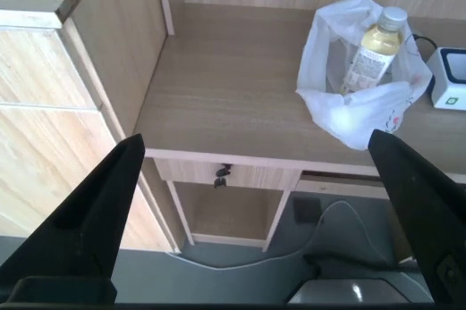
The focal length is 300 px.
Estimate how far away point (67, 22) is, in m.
0.334
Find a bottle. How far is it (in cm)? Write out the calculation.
Position in the image: (382, 41)
Edge pixels: (359, 45), (392, 60)
Size in pixels = sqrt((392 - 359)^2 + (60 - 45)^2) = 36 px
True size ≈ 5.9 cm
Distance = focal length * true size / size in pixels = 300 * 5.9 / 36 = 49.2 cm
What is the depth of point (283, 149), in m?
0.532
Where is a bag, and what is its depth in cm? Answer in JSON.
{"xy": [360, 113], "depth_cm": 45.8}
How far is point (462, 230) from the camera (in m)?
0.077
